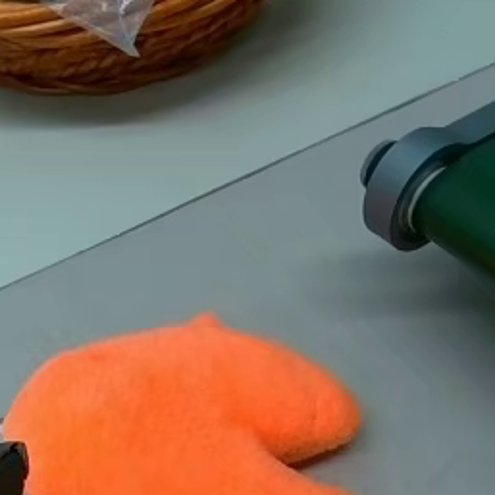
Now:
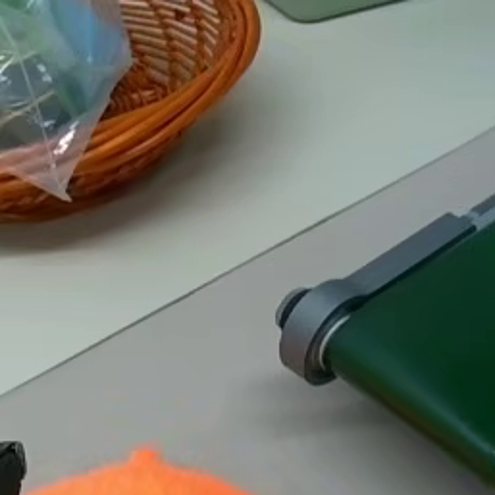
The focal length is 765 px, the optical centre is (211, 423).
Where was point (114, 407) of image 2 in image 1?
[175, 279]
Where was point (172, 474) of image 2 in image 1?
[237, 336]
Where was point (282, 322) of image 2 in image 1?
[366, 179]
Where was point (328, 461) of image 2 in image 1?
[407, 342]
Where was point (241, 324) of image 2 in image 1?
[316, 201]
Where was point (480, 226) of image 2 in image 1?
out of view
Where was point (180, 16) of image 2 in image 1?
out of view
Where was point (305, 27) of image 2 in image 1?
out of view
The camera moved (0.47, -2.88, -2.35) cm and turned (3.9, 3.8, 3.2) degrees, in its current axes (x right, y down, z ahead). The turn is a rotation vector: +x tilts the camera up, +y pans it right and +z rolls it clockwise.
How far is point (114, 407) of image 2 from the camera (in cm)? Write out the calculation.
In image 1: (175, 279)
Lens distortion: small
With the camera's turn undone = (175, 279) rotated by (-3.9, -3.8, -3.2) degrees = (118, 335)
Disparity in y = 335 - 407 = -72 px
Pixels from centre = 335 - 423 = -88 px
Depth = (focal length * move down - pixels from centre * move ahead) / disparity = (765 * (-2.88) - (-88) * (-2.35)) / (-72) = (-2203.2 - 206.8) / (-72) = -2410 / (-72) = 33.5 cm
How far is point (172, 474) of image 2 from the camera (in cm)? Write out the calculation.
In image 1: (237, 336)
Lens distortion: small
With the camera's turn undone = (237, 336) rotated by (-3.9, -3.8, -3.2) degrees = (183, 389)
Disparity in y = 389 - 474 = -85 px
Pixels from centre = 389 - 423 = -34 px
Depth = (focal length * move down - pixels from centre * move ahead) / disparity = (765 * (-2.88) - (-34) * (-2.35)) / (-85) = (-2203.2 - 79.9) / (-85) = -2283.1 / (-85) = 26.9 cm
